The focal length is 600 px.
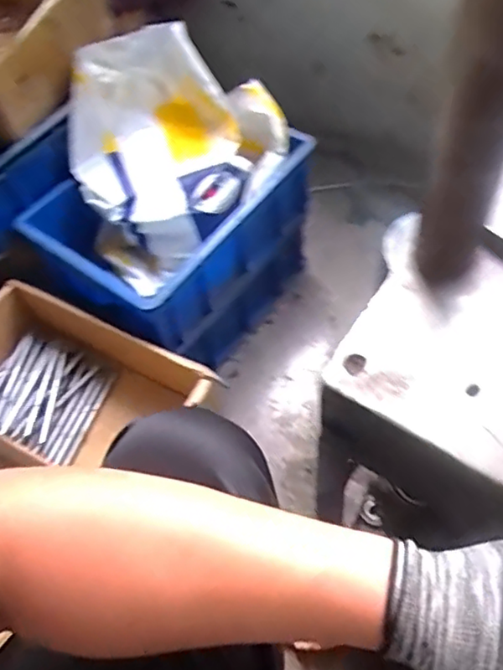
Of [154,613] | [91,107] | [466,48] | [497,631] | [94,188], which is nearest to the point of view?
[497,631]

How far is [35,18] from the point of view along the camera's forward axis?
806mm

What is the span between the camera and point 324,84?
121.8cm

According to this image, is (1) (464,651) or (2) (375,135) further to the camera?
(2) (375,135)

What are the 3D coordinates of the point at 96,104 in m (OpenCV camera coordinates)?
(-0.230, -0.344, 0.868)

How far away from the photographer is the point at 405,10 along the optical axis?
1059 mm

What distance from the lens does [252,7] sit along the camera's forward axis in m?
1.235

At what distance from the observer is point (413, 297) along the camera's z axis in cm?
59.1

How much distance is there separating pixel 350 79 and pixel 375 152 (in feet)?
0.554

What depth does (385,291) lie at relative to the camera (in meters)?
0.583

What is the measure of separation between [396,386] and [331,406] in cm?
11.9

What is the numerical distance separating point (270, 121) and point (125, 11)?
14.60 inches

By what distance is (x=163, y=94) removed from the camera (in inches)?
38.89

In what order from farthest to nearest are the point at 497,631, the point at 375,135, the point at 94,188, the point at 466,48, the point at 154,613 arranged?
the point at 375,135
the point at 94,188
the point at 466,48
the point at 154,613
the point at 497,631

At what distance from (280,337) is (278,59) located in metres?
0.605

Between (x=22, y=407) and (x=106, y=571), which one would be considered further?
(x=22, y=407)

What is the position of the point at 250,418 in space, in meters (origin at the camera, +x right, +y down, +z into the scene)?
(-0.002, 0.135, 1.013)

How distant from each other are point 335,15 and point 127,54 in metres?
0.447

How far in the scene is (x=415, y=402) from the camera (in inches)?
20.50

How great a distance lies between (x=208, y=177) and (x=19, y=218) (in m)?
0.295

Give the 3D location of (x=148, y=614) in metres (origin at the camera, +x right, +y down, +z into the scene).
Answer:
(-0.057, 0.156, 0.356)

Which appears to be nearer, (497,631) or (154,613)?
(497,631)

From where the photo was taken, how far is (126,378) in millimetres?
904
